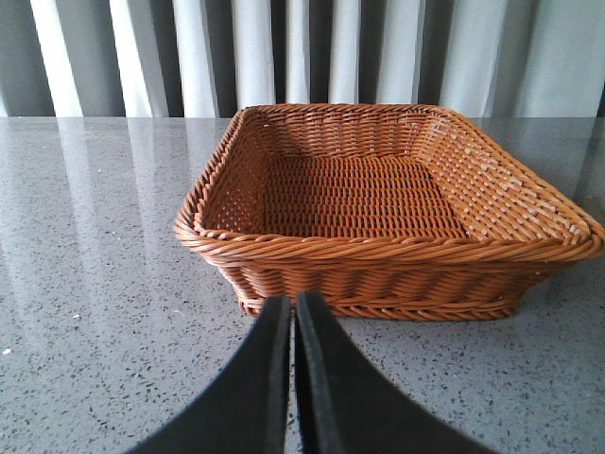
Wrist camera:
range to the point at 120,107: 31 in
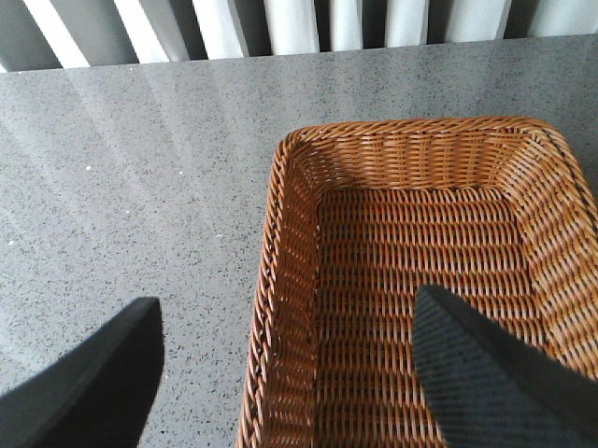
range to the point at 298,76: 23 in
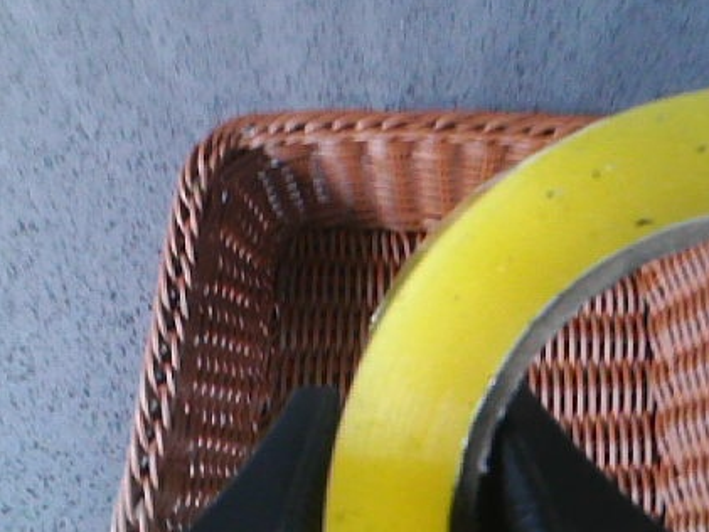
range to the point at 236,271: 15 in
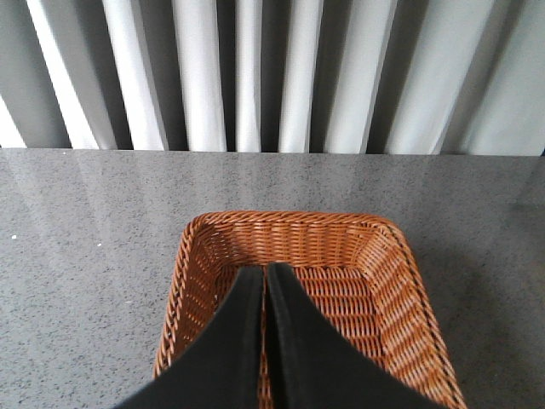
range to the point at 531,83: 24 in
